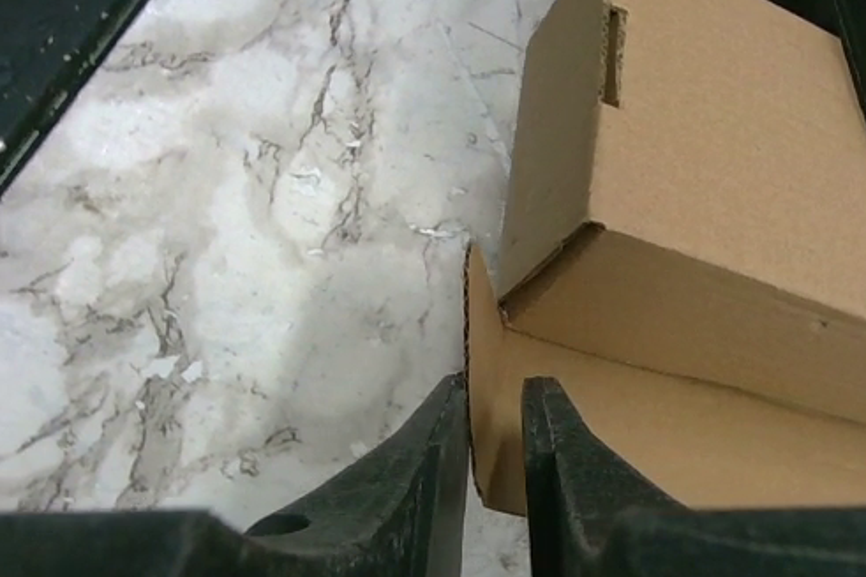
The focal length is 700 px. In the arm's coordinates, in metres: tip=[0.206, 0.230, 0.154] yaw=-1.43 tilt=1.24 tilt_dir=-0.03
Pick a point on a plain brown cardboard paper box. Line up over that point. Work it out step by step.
Plain brown cardboard paper box: pixel (715, 242)
Going straight down, the gripper lands at: (343, 453)
Gap right in the picture ≈ 0.035 m
Gap up in the picture ≈ 0.028 m
Picture right, in the arm's axes = (cos(yaw), sin(yaw)) = (cos(-1.43), sin(-1.43)) = (0.140, -0.990)
Picture up, in the arm's axes = (-sin(yaw), cos(yaw)) = (0.990, 0.140)
Move = gap right × picture right + gap up × picture up = 0.035 × (0.140, -0.990) + 0.028 × (0.990, 0.140) = (0.033, -0.031) m
New position = tip + move = (0.206, 0.230) + (0.033, -0.031) = (0.239, 0.199) m
Distance to move = √(0.033² + (-0.031)²) = 0.045 m
Already lined up (within 0.02 m)? 0.045 ≥ 0.02, so no
